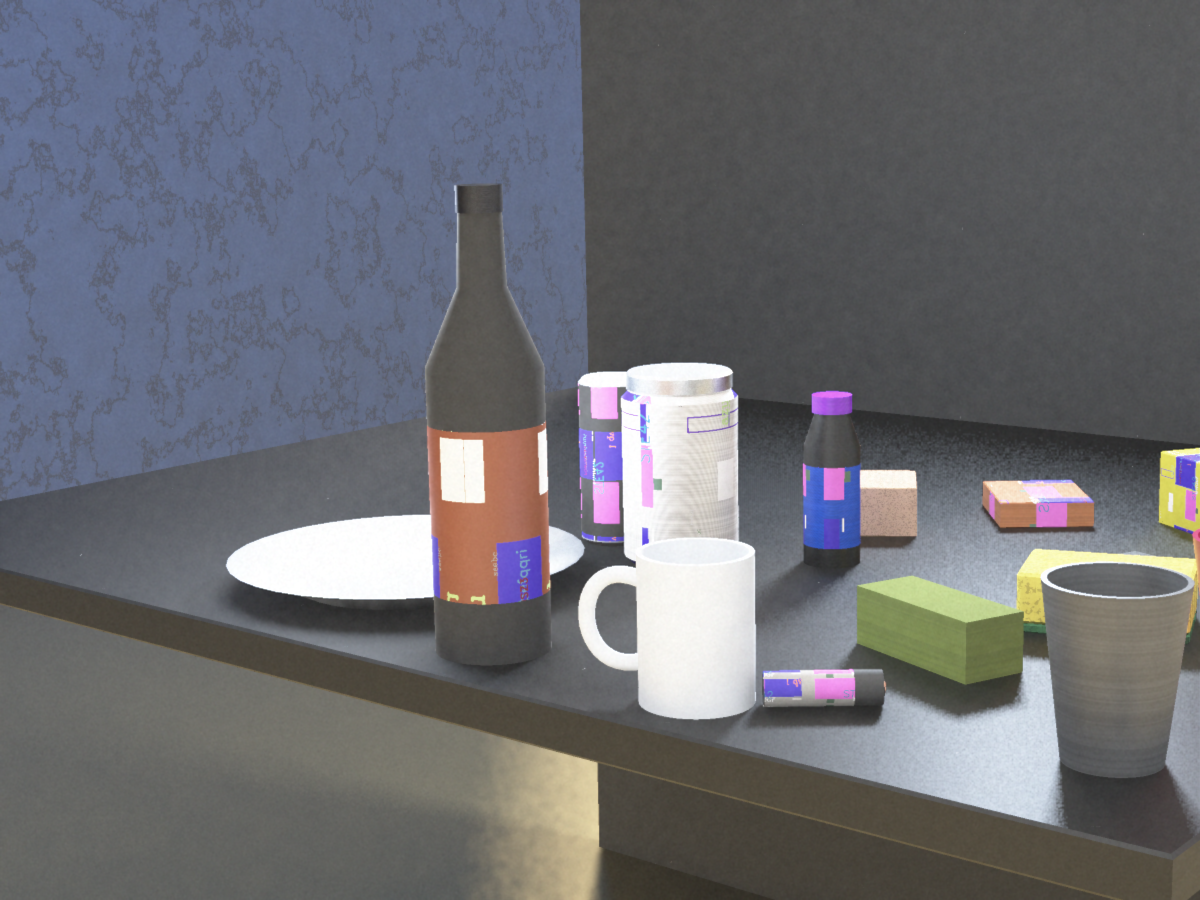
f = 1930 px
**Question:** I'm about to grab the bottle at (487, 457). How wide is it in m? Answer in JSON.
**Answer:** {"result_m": 0.07}

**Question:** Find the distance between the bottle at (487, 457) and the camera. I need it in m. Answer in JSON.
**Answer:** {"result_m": 1.20}

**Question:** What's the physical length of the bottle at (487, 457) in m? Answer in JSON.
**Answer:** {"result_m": 0.30}

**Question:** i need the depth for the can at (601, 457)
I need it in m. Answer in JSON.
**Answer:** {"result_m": 1.52}

